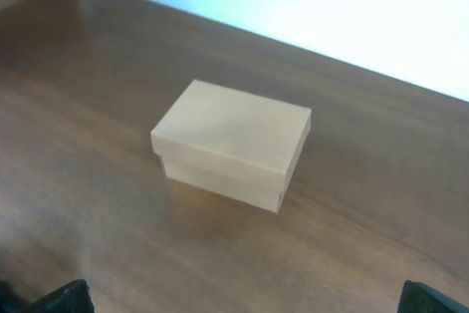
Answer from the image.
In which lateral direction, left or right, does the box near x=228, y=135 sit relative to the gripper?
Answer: left
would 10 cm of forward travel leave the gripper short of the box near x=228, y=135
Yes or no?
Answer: yes
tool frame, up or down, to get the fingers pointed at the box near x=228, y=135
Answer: down
